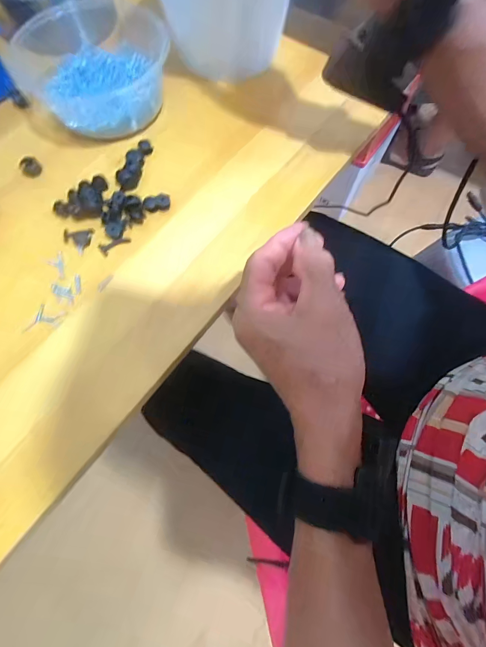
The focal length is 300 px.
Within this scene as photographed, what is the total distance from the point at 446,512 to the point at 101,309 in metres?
0.314

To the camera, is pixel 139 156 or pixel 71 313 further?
pixel 139 156

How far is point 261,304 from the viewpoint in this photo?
0.170m

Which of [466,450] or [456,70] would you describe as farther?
[466,450]

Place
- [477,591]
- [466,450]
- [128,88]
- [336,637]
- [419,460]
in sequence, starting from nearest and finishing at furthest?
1. [336,637]
2. [477,591]
3. [466,450]
4. [419,460]
5. [128,88]

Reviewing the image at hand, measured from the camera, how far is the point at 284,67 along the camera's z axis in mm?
346

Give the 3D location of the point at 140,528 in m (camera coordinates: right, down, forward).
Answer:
(-0.268, 0.536, 0.793)

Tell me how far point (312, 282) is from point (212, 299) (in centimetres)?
11.1

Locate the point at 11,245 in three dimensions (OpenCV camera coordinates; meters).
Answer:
(-0.215, -0.072, 0.282)

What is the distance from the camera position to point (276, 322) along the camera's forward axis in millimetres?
163

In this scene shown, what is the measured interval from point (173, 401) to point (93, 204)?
22.0 centimetres

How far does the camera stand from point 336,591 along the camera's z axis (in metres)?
0.159

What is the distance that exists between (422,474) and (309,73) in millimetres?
434

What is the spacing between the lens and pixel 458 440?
0.813ft

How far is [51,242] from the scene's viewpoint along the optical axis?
10.87 inches

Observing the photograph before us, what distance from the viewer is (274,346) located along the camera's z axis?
16.2 centimetres

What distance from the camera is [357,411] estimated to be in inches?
6.21

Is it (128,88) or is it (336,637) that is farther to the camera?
(128,88)

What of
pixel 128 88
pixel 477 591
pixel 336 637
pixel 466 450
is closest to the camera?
pixel 336 637

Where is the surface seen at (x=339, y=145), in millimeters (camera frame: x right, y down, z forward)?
(99, -183, 310)

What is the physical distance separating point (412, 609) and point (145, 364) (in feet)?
0.975

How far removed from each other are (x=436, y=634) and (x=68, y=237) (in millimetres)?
448

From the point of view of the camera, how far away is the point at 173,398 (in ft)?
1.163
